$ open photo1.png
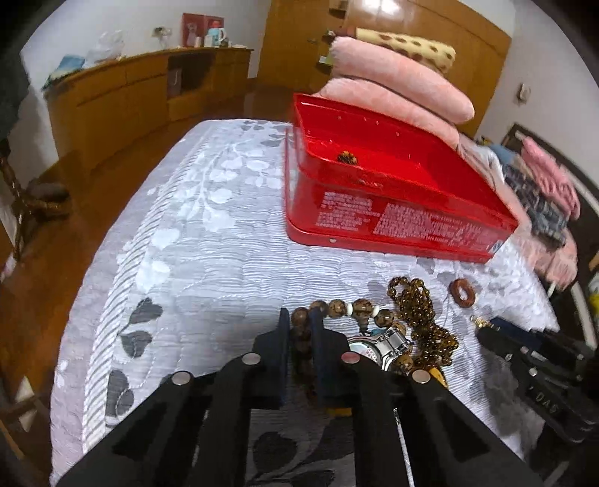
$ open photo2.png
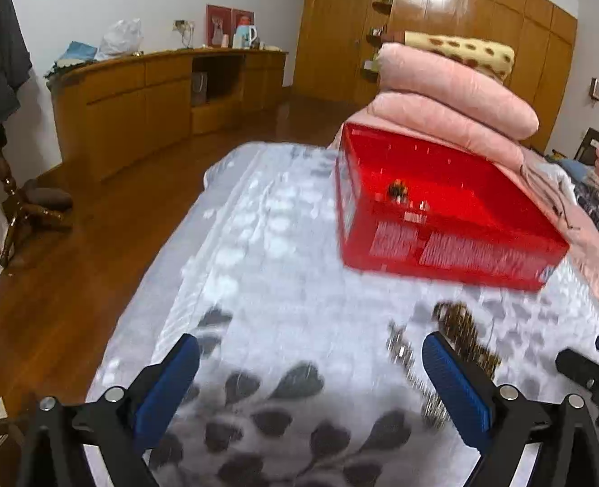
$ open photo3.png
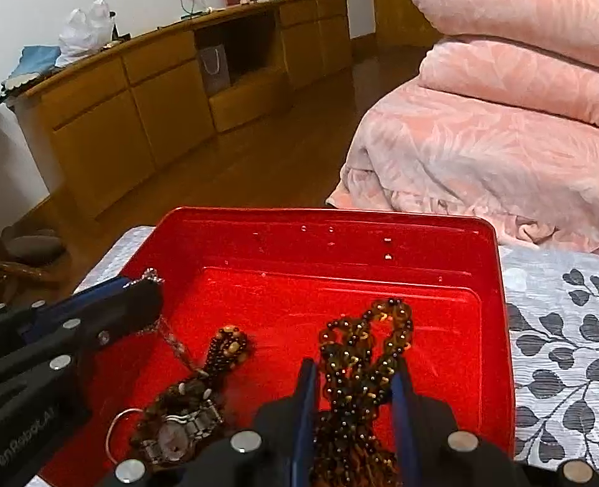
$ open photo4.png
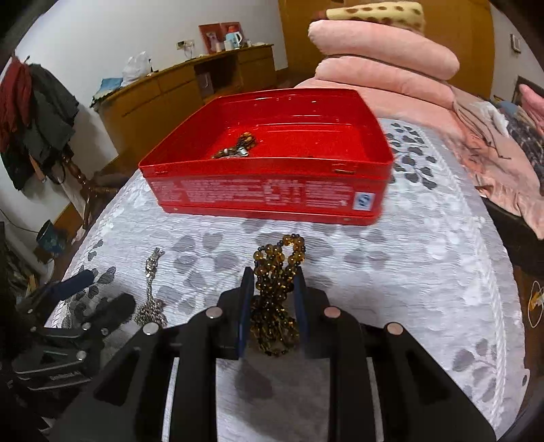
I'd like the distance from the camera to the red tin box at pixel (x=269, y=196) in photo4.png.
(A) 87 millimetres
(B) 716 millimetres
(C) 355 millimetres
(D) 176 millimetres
D
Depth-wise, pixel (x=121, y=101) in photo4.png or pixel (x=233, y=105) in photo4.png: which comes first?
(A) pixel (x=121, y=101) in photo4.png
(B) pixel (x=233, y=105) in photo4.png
B
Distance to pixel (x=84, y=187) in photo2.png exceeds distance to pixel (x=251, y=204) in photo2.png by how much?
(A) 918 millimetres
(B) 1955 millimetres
A
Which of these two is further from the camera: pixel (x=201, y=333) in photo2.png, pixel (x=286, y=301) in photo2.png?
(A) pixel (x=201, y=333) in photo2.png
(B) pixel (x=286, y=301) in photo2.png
B
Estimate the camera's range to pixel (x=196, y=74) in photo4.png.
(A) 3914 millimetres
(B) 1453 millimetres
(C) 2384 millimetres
B
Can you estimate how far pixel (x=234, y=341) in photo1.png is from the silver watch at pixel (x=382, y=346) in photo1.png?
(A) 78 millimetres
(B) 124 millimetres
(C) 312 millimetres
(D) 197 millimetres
A
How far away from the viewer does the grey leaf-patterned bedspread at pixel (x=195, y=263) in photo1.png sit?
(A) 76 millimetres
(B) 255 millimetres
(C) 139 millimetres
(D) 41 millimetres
C
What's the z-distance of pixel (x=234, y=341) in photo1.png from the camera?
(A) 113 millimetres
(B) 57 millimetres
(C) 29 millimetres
A
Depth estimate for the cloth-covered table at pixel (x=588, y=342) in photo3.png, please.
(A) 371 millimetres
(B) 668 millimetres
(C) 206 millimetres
C
